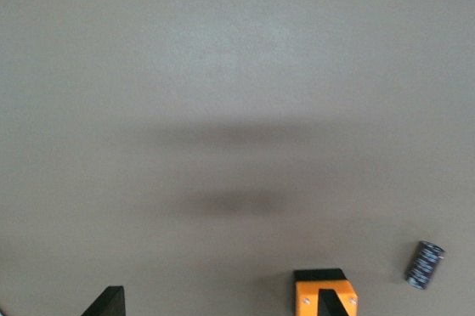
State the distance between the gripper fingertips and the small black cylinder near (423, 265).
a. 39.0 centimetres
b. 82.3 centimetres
a. 39.0 centimetres

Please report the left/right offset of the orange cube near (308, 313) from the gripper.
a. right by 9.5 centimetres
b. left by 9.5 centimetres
a. right by 9.5 centimetres

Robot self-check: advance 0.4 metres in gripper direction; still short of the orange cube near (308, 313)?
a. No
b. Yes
a. No

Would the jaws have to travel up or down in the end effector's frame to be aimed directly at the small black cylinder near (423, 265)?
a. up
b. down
b. down

